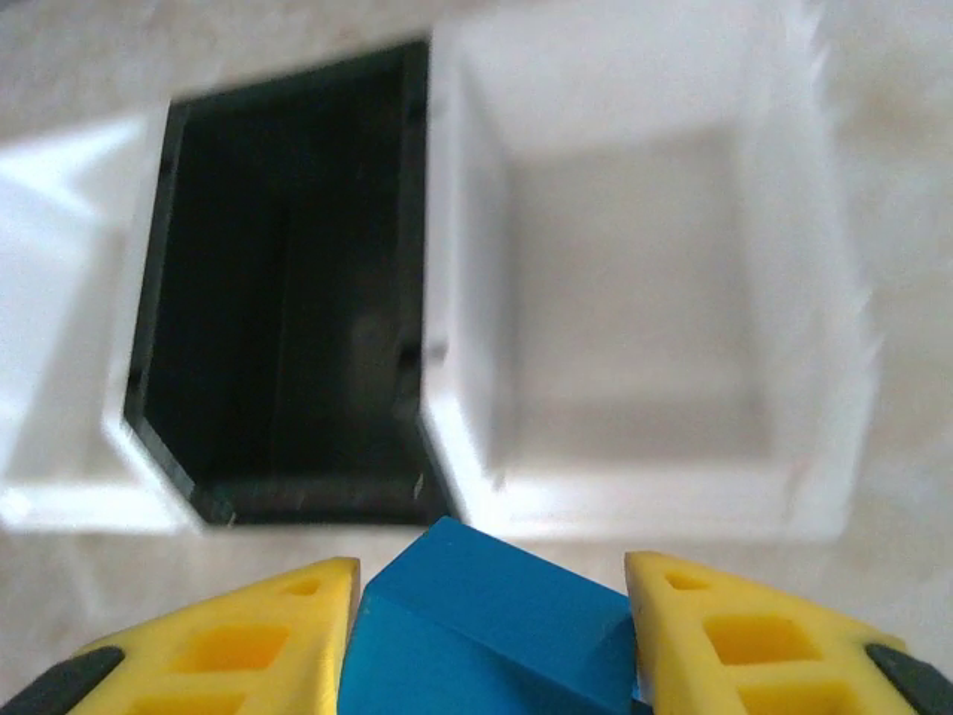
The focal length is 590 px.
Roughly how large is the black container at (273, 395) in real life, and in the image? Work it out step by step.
Real size ~ 17.8 cm
Opposite edges: (270, 81), (290, 522)
Size in pixels = sqrt((290 - 270)**2 + (522 - 81)**2) = 441 px
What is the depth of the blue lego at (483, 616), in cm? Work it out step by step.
Real size ~ 3.5 cm
Opposite edges: (356, 616), (630, 616)
Size in pixels = 630 - 356 = 274 px
Depth = focal length * real size / size in pixels = 590 * 3.5 / 274 = 7.5 cm
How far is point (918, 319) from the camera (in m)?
0.21
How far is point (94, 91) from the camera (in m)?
0.40
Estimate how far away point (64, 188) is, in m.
0.30
